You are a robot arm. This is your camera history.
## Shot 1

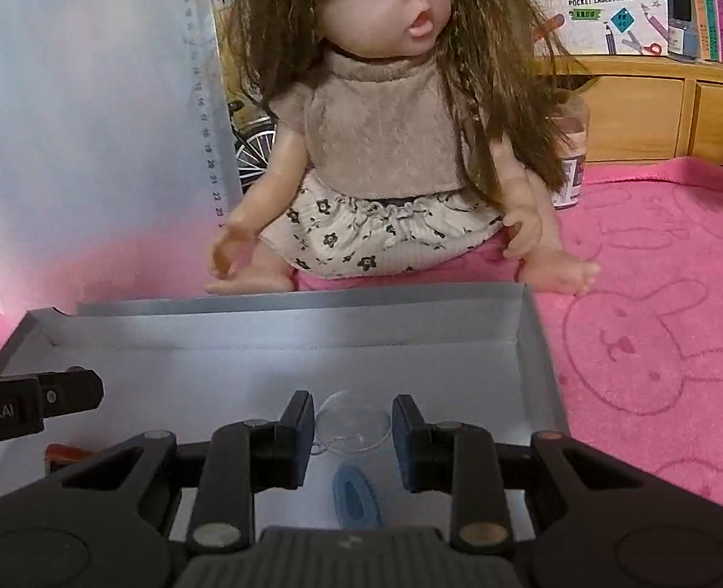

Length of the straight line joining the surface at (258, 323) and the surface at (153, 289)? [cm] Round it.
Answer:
12
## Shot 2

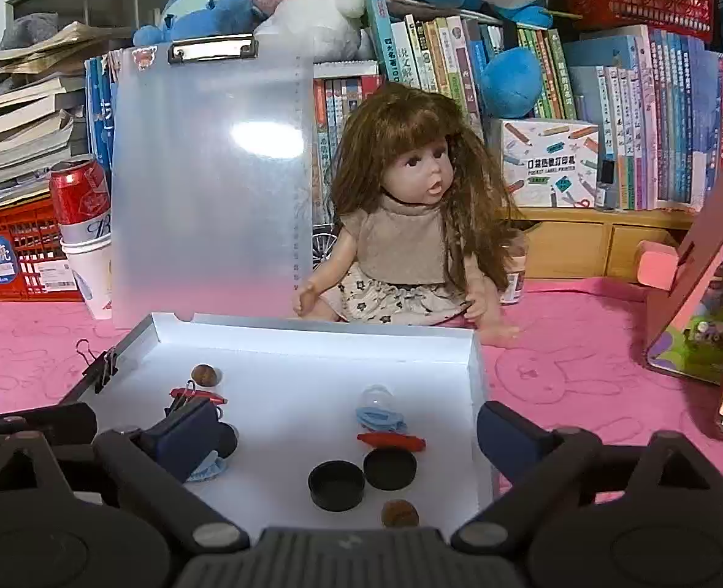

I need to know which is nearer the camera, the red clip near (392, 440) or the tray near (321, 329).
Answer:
red clip
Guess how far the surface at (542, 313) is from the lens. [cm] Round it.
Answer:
45
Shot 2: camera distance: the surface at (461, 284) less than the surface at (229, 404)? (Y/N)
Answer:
N.
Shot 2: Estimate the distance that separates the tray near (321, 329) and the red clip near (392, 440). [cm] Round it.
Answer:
13
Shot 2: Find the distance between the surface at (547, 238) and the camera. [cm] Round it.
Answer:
49
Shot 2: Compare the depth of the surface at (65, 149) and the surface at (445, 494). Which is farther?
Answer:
surface at (65, 149)
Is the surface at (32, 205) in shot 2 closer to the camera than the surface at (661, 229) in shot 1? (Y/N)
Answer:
N.
